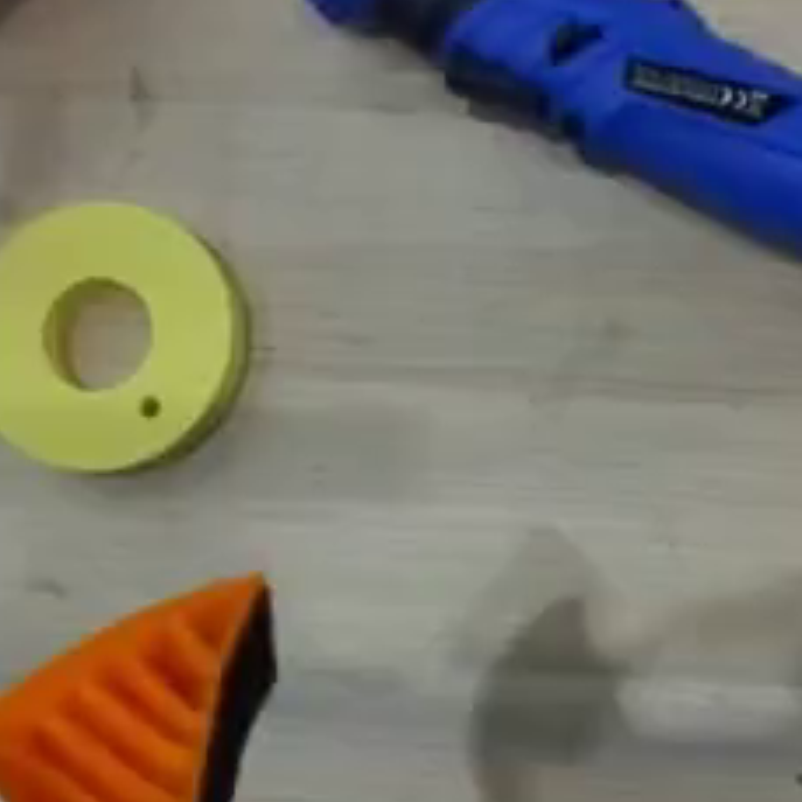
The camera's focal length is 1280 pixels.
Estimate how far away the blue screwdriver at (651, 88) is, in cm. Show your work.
Actual span ≈ 5.2 cm
Endpoints: (609, 170), (692, 12)
Span in the image = √((692 − 609)² + (170 − 12)²) = 178 px
Depth = focal length × actual span / span in the image = 1280 × 5.2 / 178 = 37.4 cm
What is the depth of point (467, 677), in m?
0.409
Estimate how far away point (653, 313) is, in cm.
41.2
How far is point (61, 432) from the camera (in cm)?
40.8
